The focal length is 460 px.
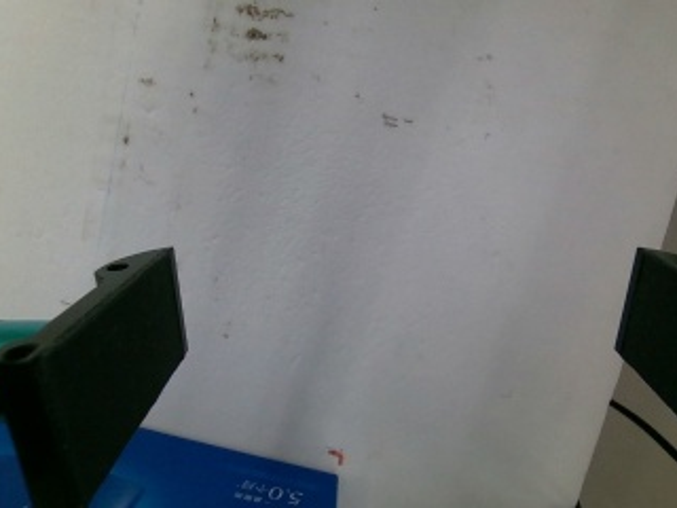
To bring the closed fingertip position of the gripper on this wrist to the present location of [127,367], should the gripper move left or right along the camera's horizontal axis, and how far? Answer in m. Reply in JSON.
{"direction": "left", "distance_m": 0.051}

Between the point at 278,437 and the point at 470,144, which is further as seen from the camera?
the point at 278,437

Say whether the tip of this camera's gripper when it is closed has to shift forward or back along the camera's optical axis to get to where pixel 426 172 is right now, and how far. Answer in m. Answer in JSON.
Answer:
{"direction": "forward", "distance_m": 0.129}

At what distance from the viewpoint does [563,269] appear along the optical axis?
24.6 cm

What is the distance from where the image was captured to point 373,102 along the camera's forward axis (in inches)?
9.38

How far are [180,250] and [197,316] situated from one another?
0.037m

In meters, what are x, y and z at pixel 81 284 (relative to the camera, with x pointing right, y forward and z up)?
(-0.138, 0.253, -0.017)

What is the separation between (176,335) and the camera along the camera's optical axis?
0.321ft

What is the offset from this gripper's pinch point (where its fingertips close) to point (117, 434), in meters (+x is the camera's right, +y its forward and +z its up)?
(-0.051, -0.037, -0.022)

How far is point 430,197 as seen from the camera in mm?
243

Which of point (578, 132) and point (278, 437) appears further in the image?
point (278, 437)

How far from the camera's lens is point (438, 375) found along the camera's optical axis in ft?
0.834

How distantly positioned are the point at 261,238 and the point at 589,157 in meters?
0.181

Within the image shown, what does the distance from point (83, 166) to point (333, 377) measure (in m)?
0.174

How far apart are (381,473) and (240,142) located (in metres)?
0.200

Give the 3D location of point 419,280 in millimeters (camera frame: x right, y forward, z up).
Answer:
(45, 248, -14)

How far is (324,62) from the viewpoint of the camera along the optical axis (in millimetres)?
236

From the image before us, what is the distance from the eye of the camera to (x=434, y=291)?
0.249 m

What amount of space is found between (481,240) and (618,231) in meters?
0.076

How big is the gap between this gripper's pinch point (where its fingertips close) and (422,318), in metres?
0.144

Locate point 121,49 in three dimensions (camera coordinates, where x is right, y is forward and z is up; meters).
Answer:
(-0.110, 0.238, 0.104)

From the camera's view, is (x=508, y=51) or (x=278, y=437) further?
(x=278, y=437)

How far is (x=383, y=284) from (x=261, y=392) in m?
0.091

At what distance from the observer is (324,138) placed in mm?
241

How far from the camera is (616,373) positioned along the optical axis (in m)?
0.252
